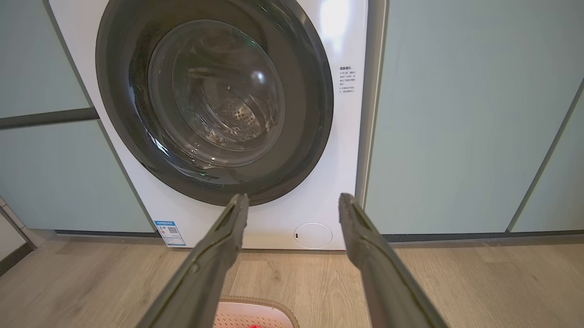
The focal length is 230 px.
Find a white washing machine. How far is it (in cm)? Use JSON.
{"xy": [221, 79], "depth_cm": 48.7}
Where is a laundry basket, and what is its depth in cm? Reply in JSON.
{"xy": [244, 312], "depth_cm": 45.2}
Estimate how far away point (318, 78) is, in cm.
41.8
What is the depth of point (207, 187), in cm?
57.4
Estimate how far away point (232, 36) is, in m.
0.434
